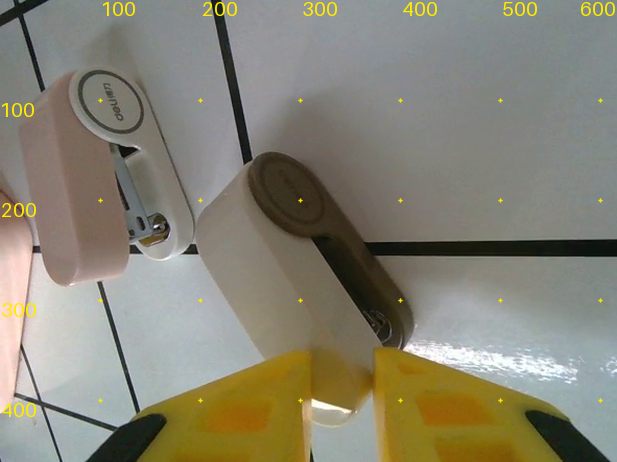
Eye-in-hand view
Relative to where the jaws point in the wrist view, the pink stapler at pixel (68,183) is thirty millimetres up.
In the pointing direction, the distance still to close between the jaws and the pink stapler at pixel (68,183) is forty millimetres.
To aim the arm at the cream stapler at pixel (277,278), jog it fifteen millimetres to the left and twenty millimetres up.
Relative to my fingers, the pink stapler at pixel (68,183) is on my left.
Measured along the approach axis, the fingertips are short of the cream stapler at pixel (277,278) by eight millimetres.
